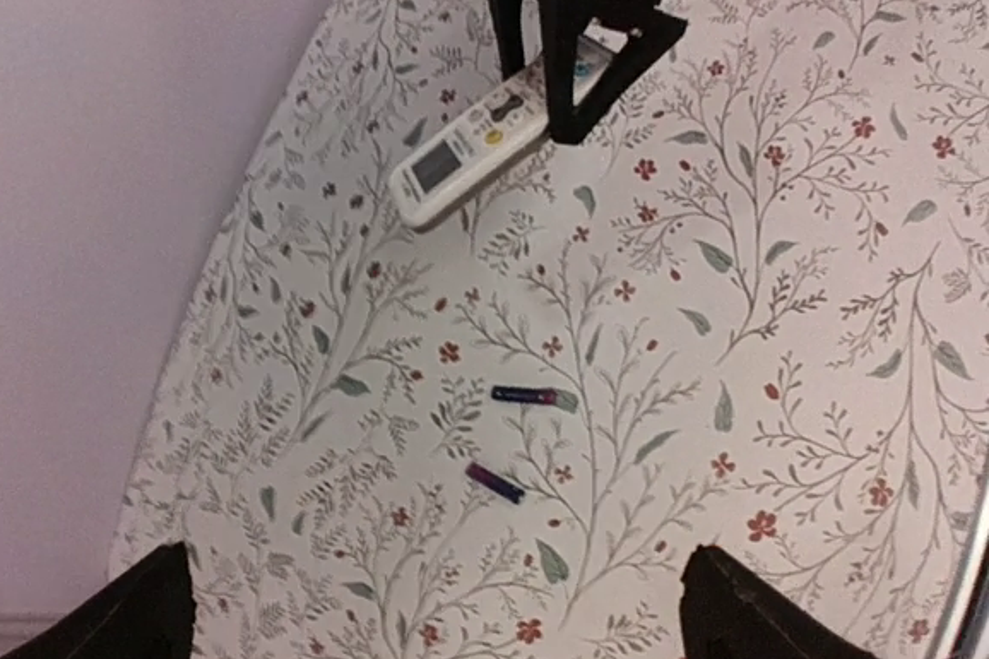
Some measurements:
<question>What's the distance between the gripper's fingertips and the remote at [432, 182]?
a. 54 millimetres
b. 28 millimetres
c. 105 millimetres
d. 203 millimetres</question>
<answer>d</answer>
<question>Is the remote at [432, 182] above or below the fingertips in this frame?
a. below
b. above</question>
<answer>b</answer>
